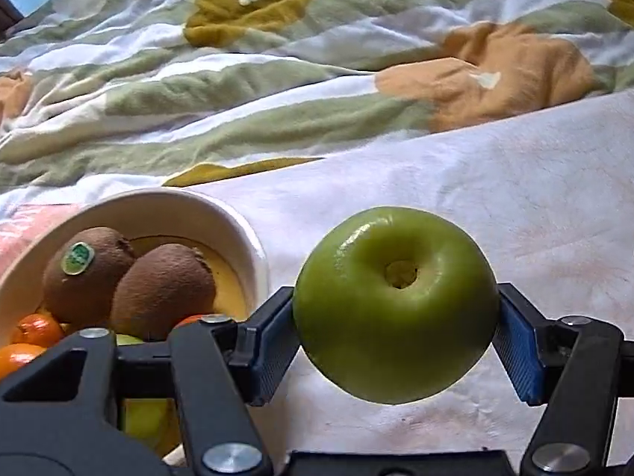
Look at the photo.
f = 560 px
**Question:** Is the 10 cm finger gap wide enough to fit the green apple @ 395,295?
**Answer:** Yes.

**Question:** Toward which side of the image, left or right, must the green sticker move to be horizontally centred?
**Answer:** Right.

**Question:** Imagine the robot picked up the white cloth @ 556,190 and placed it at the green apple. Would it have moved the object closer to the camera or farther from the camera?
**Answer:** Closer.

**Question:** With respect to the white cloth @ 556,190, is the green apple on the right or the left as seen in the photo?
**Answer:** Left.

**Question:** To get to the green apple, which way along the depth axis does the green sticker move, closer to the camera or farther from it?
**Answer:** Closer.

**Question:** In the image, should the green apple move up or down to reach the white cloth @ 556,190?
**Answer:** Up.

